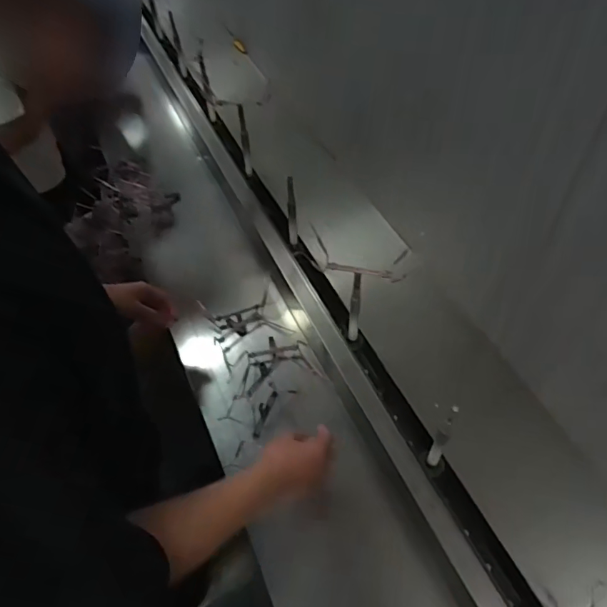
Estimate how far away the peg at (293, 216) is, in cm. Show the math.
Endpoints: (290, 176), (293, 247)
Real size ≈ 14.2 cm
Apparent size = √((293 − 290)² + (247 − 176)²) = 71 px
Focal length ≈ 510 px
Distance = focal length × real size ÷ apparent size = 510 × 14.2 ÷ 71 = 102.0 cm
